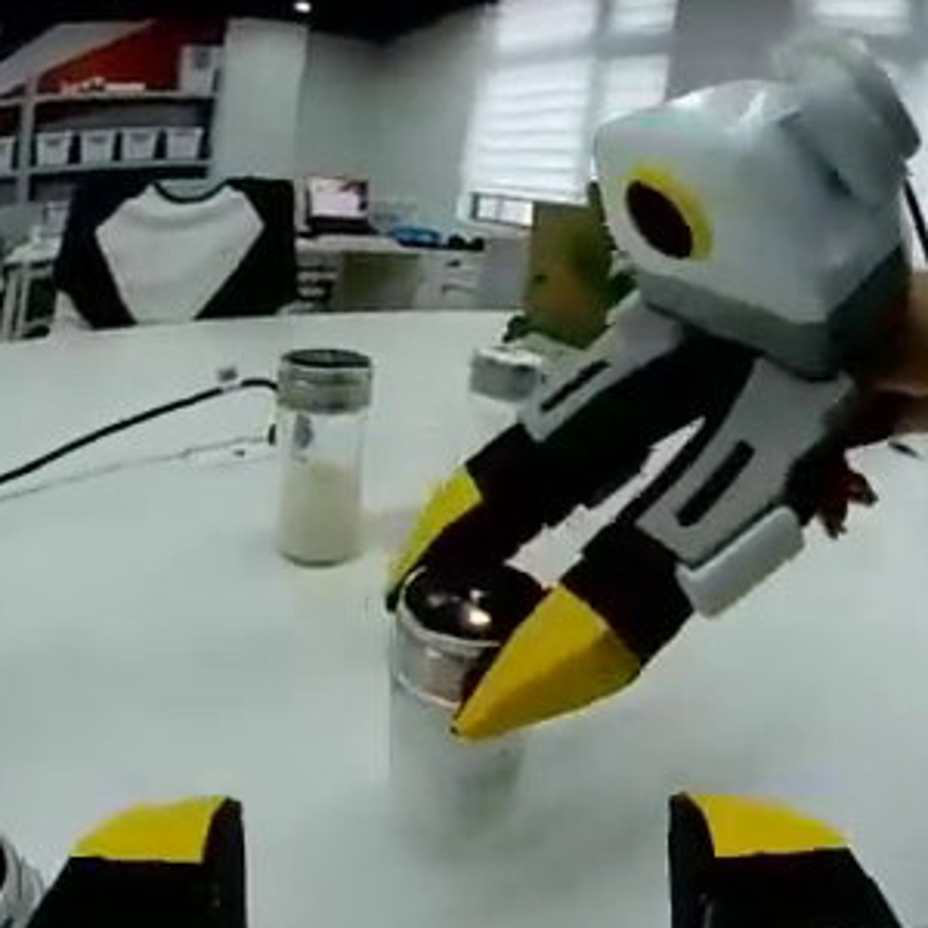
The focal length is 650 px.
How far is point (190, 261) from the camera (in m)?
1.044
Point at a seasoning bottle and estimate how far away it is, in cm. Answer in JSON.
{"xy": [323, 382], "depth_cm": 34.2}
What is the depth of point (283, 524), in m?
0.386
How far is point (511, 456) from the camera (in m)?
0.201
